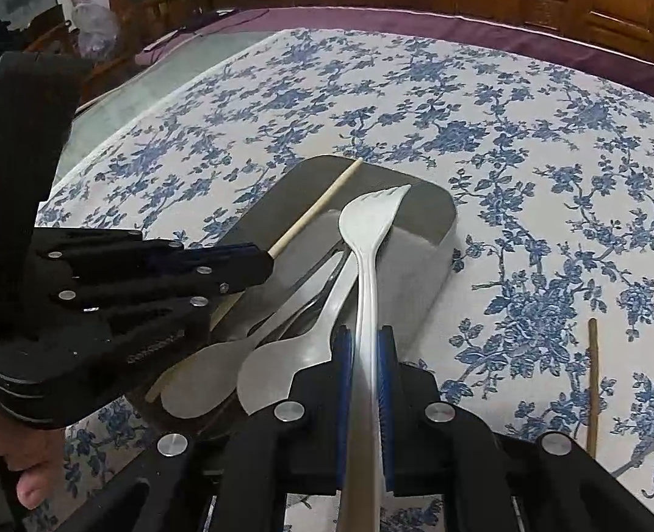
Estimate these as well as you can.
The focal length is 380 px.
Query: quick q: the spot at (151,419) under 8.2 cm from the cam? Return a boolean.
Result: False
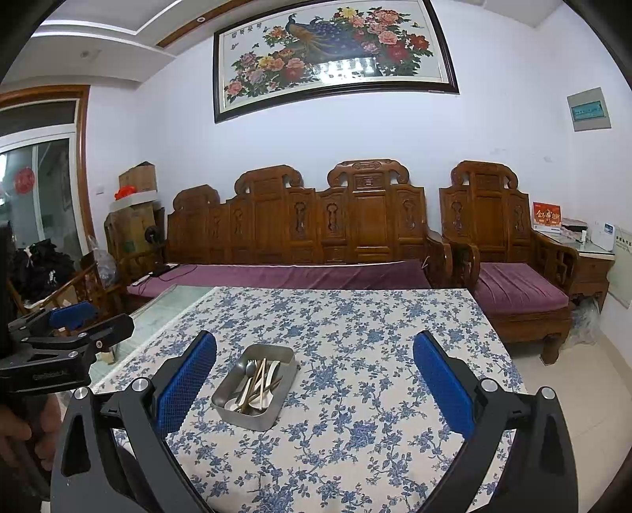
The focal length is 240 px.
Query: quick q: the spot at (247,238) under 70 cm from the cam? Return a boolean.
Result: False
